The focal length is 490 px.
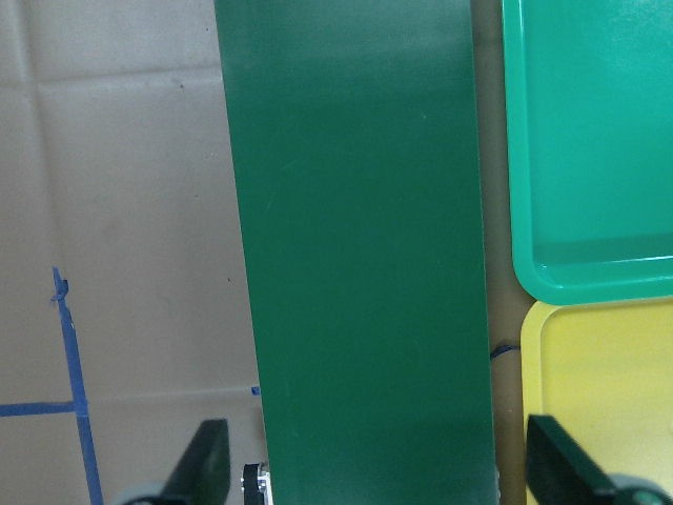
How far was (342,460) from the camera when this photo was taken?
31.8cm

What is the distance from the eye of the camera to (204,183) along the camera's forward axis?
36.6cm

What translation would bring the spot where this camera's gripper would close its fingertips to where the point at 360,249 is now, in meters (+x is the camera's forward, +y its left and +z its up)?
(0.141, 0.000, 0.060)

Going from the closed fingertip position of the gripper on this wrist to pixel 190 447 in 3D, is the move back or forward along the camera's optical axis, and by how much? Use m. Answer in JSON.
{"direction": "back", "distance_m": 0.033}

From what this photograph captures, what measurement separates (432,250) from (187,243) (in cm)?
18.9

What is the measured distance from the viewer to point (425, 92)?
0.944 ft

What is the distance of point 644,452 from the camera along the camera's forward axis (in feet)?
1.295

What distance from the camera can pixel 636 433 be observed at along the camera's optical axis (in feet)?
1.288

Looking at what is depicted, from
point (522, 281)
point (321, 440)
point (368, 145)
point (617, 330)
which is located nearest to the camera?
point (368, 145)

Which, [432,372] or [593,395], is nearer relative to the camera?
[432,372]

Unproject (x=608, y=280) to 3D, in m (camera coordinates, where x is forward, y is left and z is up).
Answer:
(0.351, -0.192, -0.023)

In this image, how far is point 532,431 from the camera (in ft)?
0.462

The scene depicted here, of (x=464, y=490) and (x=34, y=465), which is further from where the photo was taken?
(x=34, y=465)

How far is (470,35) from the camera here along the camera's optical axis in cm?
28.4

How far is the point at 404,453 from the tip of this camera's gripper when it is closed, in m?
0.178

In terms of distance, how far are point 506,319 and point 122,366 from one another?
0.306 meters

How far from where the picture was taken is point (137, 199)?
0.368m

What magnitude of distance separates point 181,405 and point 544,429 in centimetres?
32.5

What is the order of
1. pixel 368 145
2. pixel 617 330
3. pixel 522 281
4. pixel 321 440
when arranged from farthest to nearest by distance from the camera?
pixel 617 330 > pixel 522 281 > pixel 321 440 > pixel 368 145

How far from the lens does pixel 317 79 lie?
286 mm

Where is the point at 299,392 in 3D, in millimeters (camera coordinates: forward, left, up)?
(311, 28, -92)

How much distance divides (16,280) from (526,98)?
0.402 m

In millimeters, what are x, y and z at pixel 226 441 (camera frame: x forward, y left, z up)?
(144, 35, -57)

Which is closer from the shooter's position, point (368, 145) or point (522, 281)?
point (368, 145)

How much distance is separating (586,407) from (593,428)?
0.064ft

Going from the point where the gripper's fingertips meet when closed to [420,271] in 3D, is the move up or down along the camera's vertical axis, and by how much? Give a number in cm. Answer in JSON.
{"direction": "up", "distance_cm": 4.6}

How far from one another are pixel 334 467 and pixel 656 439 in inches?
10.69
